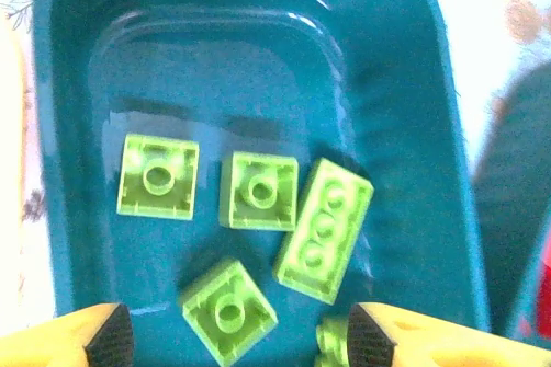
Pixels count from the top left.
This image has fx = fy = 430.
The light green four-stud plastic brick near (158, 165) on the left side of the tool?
Yes.
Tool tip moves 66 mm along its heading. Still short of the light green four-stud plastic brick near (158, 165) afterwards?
Yes.
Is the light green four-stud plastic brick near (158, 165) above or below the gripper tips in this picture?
Above.
